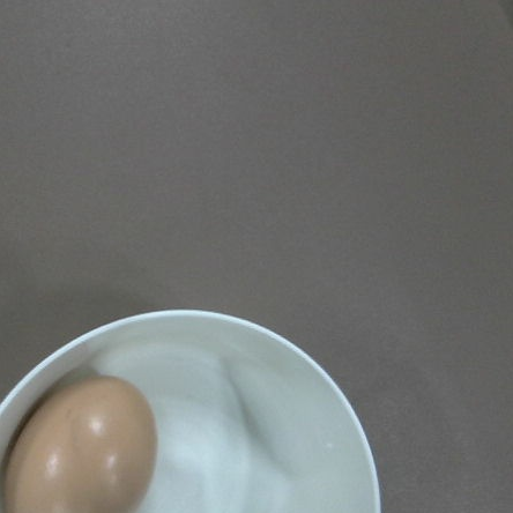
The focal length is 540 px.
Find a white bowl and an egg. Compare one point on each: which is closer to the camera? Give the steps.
White bowl: pixel (265, 467), depth ≈ 19.5 cm
Egg: pixel (82, 456), depth ≈ 15.6 cm
Comparison: 15.6 < 19.5
Closer to the camera: egg
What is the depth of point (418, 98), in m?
0.219
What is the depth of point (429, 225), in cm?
21.7
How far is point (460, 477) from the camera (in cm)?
21.4
